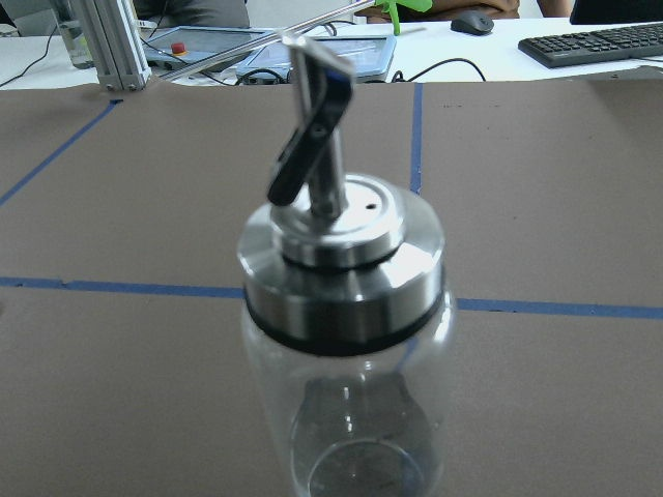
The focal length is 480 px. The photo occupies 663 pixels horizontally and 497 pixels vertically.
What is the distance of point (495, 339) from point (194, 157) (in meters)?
0.357

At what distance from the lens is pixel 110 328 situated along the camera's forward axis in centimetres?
32.2

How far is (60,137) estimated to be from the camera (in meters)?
0.568

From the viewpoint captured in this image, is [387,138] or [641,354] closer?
[641,354]

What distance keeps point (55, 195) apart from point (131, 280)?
17.3 centimetres

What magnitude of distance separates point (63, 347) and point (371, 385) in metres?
0.268

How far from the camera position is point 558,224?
38.1 centimetres

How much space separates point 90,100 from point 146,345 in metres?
0.480

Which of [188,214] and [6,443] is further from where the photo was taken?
[188,214]

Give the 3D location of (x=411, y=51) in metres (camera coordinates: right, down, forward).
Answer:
(0.169, -0.420, 1.027)

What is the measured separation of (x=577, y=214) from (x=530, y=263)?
0.079m

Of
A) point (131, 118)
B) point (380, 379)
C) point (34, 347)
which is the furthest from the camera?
point (131, 118)

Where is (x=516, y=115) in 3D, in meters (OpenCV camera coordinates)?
(0.206, -0.148, 0.539)

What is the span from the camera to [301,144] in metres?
0.099

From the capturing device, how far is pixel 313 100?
9.4cm

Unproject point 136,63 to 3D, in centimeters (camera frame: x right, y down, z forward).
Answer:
(-26.1, -24.3, 63.5)

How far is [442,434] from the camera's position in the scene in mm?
249

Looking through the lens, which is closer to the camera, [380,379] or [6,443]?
[380,379]

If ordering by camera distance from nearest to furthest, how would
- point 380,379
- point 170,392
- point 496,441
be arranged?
1. point 380,379
2. point 496,441
3. point 170,392

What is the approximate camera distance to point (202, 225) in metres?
0.410

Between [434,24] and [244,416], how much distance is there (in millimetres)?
1161

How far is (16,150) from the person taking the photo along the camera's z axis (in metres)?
0.547

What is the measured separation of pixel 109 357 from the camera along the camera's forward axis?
0.302 m
